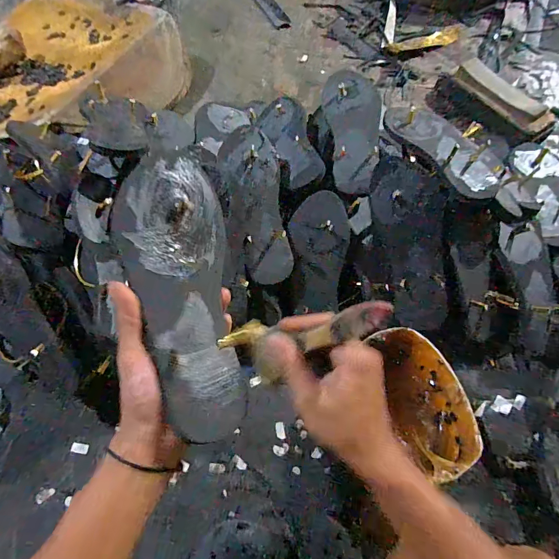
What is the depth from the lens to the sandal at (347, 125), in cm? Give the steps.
Edge pixels: (351, 69), (351, 195)
Actual size parallel to the image plane: about 20.2 cm
Apparent size = 195 - 69 = 126 px
Focal length: about 370 px
Distance from the camera = focal length * actual size / apparent size = 370 * 20.2 / 126 = 59.3 cm
